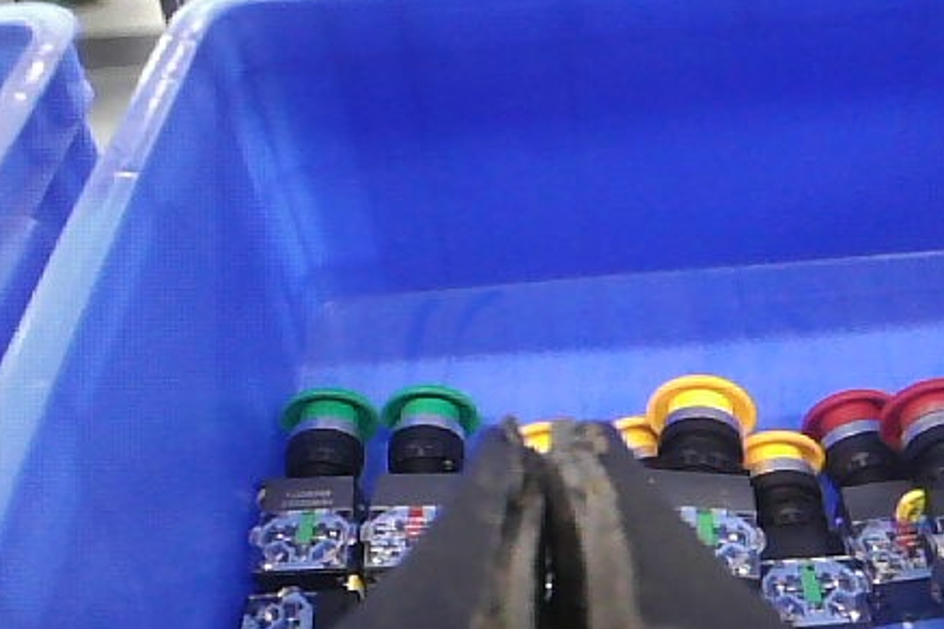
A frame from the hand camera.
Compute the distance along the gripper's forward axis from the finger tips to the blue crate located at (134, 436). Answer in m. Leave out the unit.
0.165

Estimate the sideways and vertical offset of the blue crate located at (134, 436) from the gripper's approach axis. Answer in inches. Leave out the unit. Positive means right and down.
(-4.4, 3.1)

